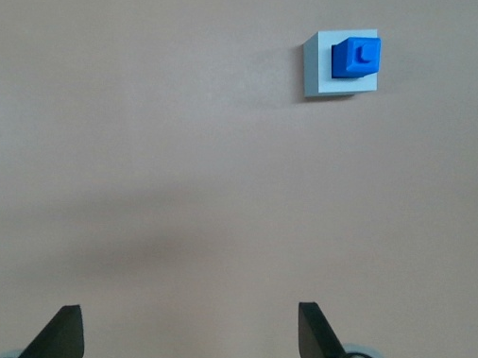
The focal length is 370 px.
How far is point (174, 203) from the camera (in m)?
0.641
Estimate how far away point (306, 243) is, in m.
0.659
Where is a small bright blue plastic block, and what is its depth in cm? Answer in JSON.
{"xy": [356, 57], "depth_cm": 49.6}
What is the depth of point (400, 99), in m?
0.636
